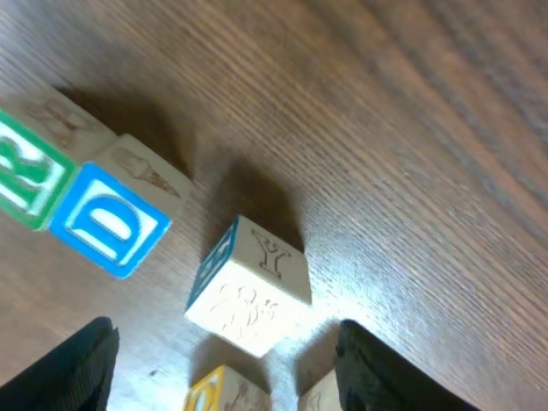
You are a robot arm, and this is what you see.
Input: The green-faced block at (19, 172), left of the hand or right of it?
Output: Left
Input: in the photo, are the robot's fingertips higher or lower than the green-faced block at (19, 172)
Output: Lower
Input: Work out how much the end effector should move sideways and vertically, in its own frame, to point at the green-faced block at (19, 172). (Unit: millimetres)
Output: Left 59 millimetres; up 34 millimetres
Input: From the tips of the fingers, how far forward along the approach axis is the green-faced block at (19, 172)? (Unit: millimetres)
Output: 29 millimetres
